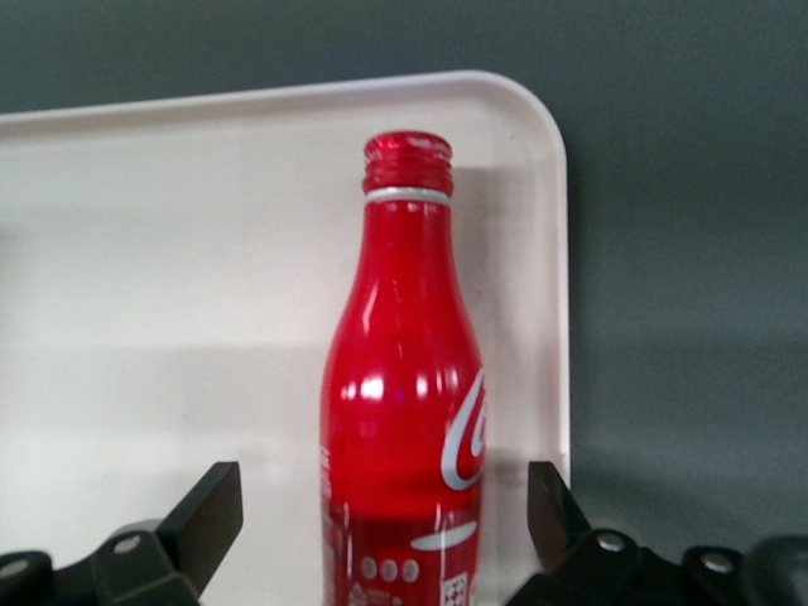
Is the bottle at (402,415) within a radius of 1 cm around the gripper fingertips? Write 1 for yes and 0 for no.
0

